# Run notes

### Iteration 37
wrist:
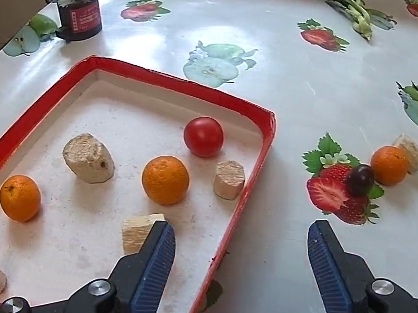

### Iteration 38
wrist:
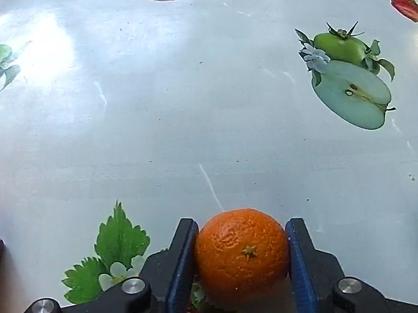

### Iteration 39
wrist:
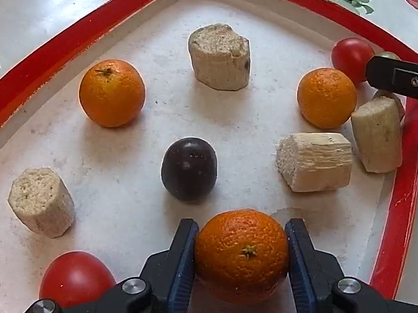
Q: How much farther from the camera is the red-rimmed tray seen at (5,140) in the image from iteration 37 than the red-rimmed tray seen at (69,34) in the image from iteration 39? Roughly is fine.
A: 6 centimeters
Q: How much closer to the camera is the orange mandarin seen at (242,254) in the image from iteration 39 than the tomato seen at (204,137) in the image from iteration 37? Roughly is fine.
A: 14 centimeters
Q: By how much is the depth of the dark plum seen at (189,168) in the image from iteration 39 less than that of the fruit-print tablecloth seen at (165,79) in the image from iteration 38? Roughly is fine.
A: 5 centimeters
